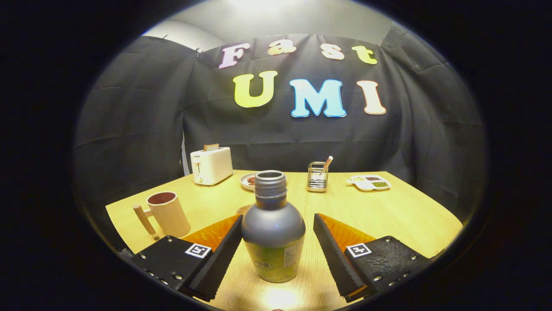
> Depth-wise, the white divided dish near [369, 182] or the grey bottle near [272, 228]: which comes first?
The grey bottle.
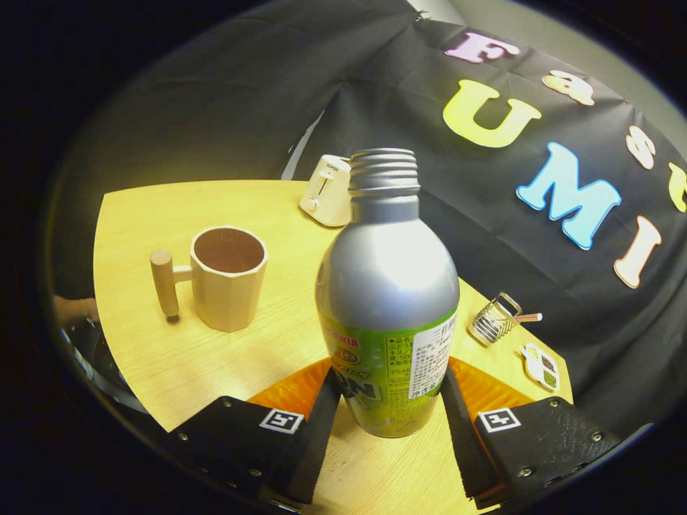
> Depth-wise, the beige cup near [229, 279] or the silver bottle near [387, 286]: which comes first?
The silver bottle.
